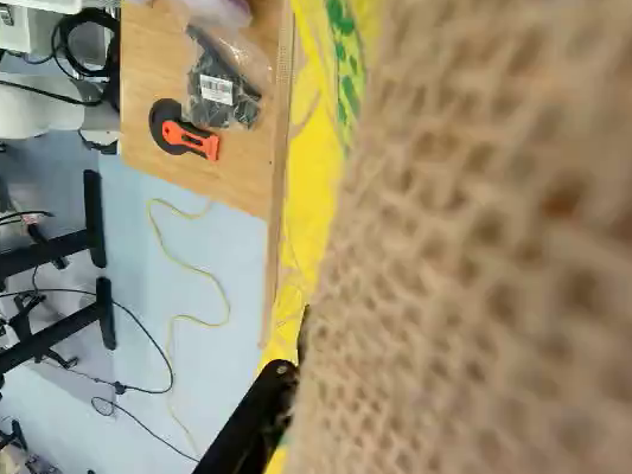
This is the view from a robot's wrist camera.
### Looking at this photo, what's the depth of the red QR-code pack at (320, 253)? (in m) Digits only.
red QR-code pack not visible

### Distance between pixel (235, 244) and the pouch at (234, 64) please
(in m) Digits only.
1.04

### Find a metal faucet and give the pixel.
can't see any metal faucet

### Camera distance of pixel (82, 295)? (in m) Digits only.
1.83

